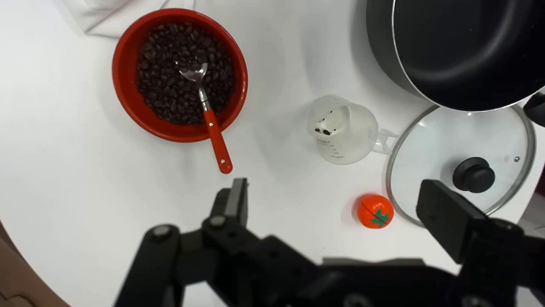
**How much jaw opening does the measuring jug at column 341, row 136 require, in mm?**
It's about 84 mm across.

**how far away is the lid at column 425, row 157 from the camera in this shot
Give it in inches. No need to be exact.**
Depth: 21 in.

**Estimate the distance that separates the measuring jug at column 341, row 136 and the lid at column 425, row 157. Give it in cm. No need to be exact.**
Around 19 cm.

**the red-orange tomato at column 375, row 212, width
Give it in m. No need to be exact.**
Probably around 0.06 m.

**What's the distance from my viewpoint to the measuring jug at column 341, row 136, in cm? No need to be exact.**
It's 44 cm away.

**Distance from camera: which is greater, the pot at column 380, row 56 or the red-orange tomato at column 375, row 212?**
Looks like the red-orange tomato.

